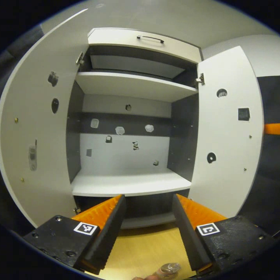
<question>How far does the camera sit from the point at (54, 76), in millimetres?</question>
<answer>182 mm.</answer>
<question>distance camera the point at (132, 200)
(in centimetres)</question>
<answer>57.4 cm.</answer>
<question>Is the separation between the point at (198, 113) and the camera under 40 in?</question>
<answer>Yes.</answer>
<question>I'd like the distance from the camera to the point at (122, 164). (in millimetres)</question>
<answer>679 mm.</answer>
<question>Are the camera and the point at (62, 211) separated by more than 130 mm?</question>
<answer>Yes.</answer>
